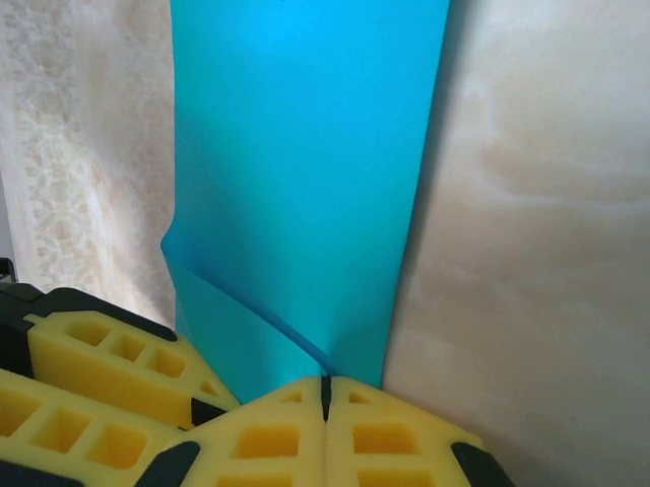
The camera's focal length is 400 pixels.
- Pixel 147,216 is further than the paper at 304,172 by how much?
- 73mm
- What's the camera's distance to pixel 535,344?
- 61mm
- How far back from the lens is pixel 65,330?
- 110mm
- Say whether pixel 235,402 sits closer to the lens than pixel 505,343 does.
- no
- How far does the camera sit from pixel 427,358?
- 76mm
- In this picture, how far from the camera is pixel 226,75?
- 104mm
